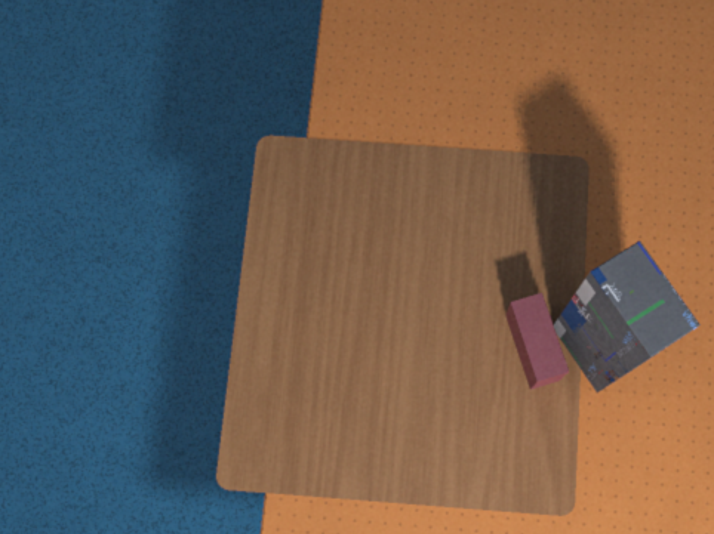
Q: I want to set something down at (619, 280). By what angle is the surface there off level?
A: ~0°
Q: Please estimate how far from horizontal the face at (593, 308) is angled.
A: ~90°
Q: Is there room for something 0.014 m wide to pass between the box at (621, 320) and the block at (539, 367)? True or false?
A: False
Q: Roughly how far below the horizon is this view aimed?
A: ~73°
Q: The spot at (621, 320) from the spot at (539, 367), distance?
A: ~0.128 m
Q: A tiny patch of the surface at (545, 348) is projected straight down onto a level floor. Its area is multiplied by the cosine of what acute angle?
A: ~0°
